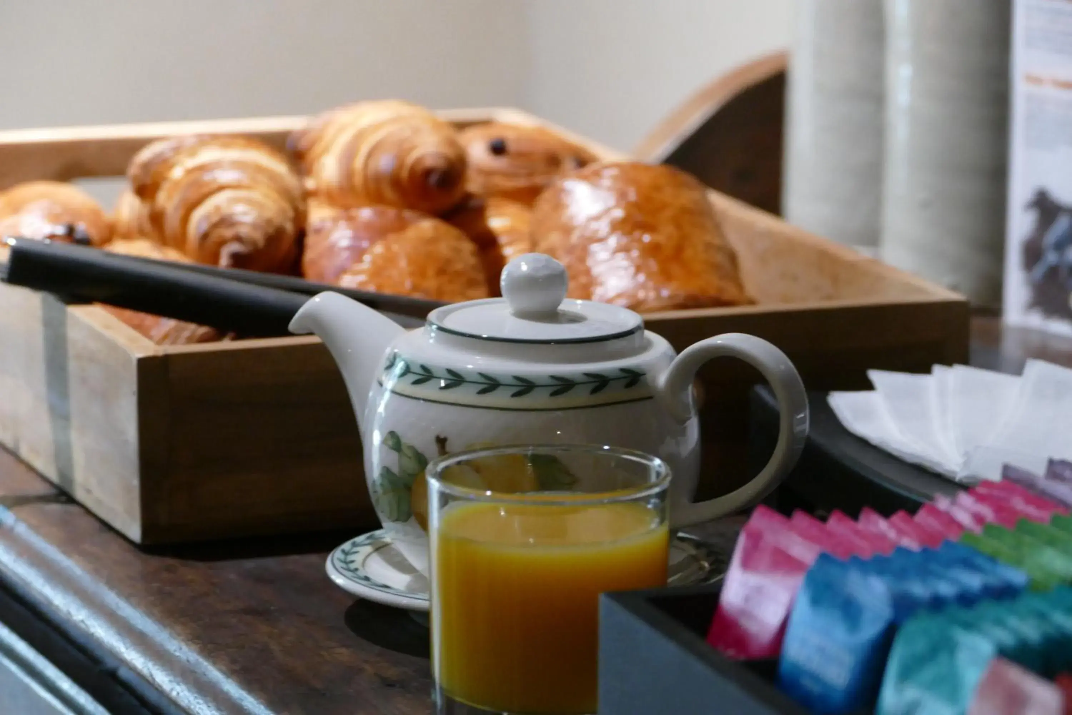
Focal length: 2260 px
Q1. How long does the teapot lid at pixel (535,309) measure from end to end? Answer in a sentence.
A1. I'd put the teapot lid at pixel (535,309) at 7.0 centimeters.

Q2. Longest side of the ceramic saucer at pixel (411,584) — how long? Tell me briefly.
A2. Around 13.8 centimeters long.

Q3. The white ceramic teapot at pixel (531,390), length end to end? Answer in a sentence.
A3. I make the white ceramic teapot at pixel (531,390) about 17.3 centimeters.

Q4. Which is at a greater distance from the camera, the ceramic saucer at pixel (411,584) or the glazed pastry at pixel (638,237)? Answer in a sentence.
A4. The glazed pastry lies farther out.

